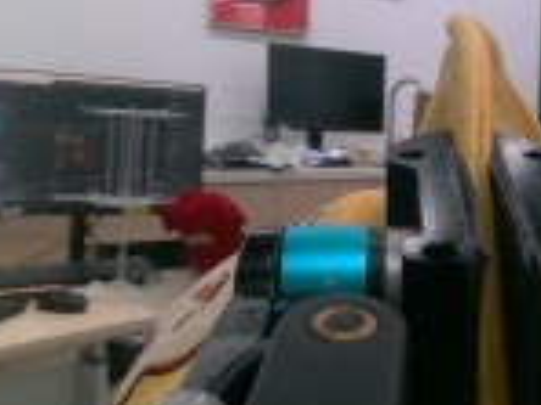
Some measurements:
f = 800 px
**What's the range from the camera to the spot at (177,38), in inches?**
About 133.7 in.

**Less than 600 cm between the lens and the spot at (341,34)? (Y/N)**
Y.

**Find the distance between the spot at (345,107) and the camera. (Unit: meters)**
Around 3.664 m.

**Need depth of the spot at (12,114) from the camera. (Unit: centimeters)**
I'd say 184.9 cm.

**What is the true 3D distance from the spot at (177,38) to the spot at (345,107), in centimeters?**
Somewhere around 82.0 cm.

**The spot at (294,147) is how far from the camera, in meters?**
Estimated at 3.391 m.

